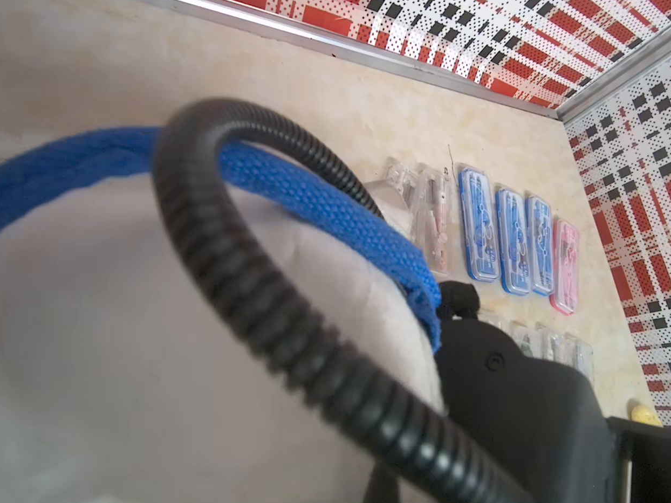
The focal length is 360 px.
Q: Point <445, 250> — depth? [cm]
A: That's 46.6cm.
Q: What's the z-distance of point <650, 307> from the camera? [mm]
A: It's roughly 620mm from the lens.
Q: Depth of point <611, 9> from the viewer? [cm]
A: Close to 50.7cm.
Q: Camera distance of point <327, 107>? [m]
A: Roughly 0.461m.
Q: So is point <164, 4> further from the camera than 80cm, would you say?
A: no
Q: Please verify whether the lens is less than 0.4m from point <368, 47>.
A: no
